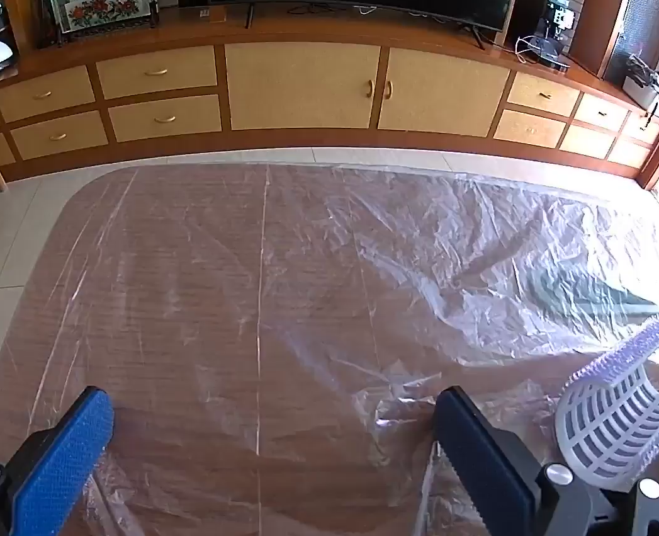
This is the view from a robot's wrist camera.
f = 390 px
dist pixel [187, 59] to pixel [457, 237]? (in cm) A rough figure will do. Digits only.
131

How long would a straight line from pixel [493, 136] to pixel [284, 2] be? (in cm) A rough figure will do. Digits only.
107

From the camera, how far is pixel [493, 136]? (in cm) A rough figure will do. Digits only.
160

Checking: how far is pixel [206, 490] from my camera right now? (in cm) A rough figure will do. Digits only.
9

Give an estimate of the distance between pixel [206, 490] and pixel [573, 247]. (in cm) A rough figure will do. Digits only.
20

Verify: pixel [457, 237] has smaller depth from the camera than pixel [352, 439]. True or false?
False.

